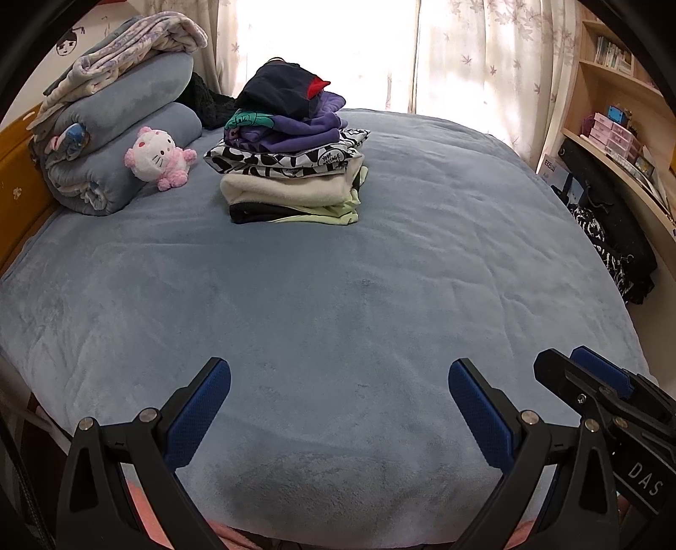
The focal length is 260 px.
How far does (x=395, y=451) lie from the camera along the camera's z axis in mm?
235

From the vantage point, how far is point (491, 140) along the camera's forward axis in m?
0.94

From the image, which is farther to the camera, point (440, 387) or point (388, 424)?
point (440, 387)

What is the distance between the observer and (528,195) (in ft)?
2.12

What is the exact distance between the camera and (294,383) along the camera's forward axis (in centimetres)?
28.8

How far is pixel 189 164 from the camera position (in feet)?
2.12

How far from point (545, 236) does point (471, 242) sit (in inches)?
11.23

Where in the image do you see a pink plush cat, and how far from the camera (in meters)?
(159, 157), 0.527 meters

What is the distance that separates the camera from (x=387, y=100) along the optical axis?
1.08m

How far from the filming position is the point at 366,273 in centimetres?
41.4

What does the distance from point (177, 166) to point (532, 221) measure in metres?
1.02

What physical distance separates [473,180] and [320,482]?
2.649ft

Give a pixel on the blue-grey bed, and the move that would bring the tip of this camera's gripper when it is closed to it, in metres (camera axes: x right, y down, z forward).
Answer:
(380, 296), offset (0.066, -0.020, 0.252)

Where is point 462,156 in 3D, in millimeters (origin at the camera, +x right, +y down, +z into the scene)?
(441, -458, 758)

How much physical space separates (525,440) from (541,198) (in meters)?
0.94

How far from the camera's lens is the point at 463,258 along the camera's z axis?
17.65 inches

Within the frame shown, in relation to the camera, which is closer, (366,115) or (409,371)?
(409,371)

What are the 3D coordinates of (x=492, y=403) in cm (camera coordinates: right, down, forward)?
(5.5, 4.1, 7.3)

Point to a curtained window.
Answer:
(338,47)

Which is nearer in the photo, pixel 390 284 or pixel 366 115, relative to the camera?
pixel 390 284
